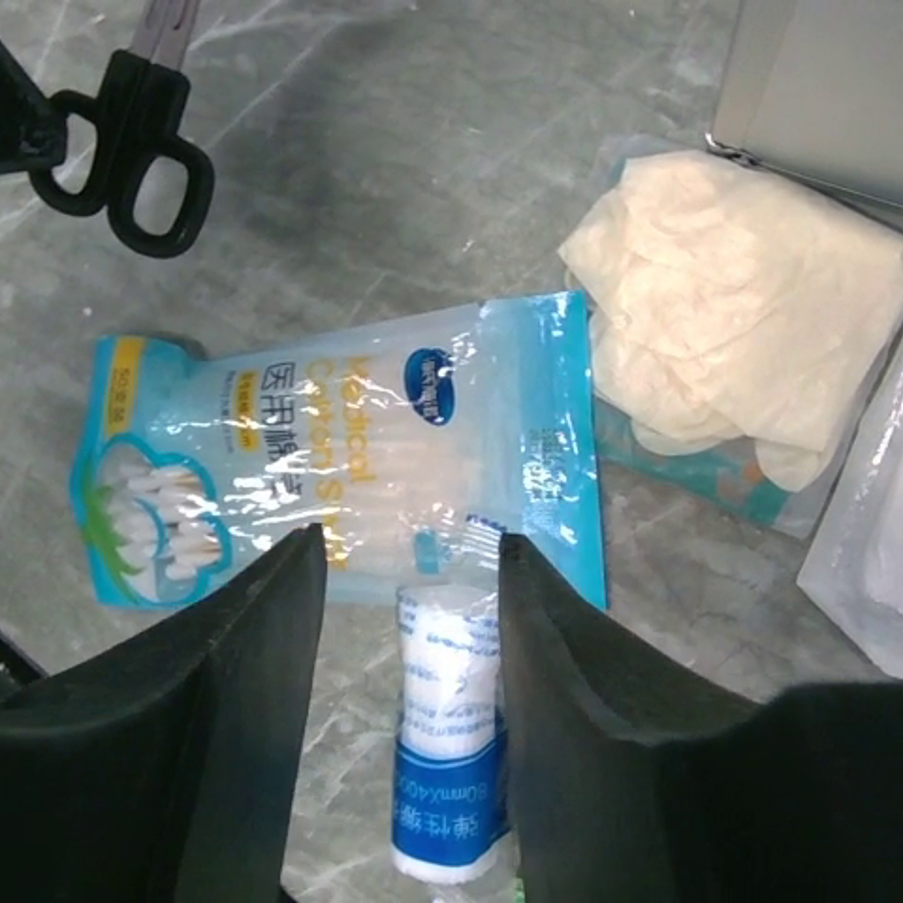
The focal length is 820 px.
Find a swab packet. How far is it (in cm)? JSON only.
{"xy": [350, 443], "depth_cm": 24.5}
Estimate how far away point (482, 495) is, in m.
0.239
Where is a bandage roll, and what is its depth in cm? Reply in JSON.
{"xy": [450, 734], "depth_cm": 22.3}
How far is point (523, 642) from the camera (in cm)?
9.6
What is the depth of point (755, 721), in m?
0.037
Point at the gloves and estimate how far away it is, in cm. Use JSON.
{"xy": [736, 283], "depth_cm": 21.6}
